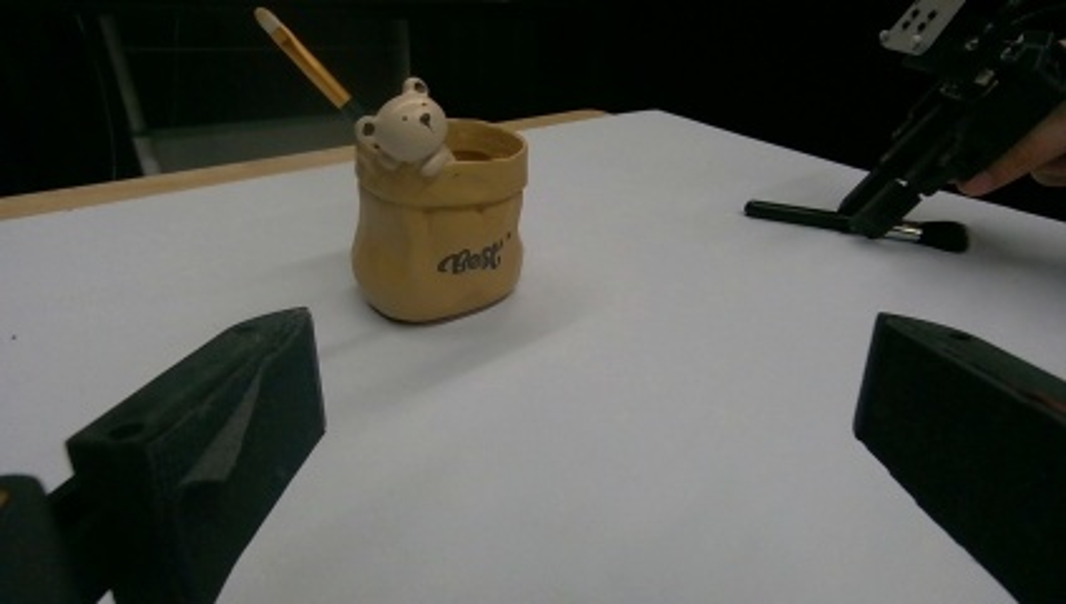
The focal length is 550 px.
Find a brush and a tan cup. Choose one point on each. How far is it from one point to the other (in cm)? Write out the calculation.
Brush: pixel (941, 235), depth ≈ 37.8 cm
Tan cup: pixel (438, 250), depth ≈ 23.8 cm
Difference across the image ≈ 32.7 cm
Depth difference = 37.8 - 23.8 = 14.0 cm
Straight-line distance = √(difference across the image² + depth difference²) = √(32.7² + 14.0²) = 35.6 cm
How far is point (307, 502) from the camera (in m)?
0.17
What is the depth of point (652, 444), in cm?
20.7
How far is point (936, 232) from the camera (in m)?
0.38
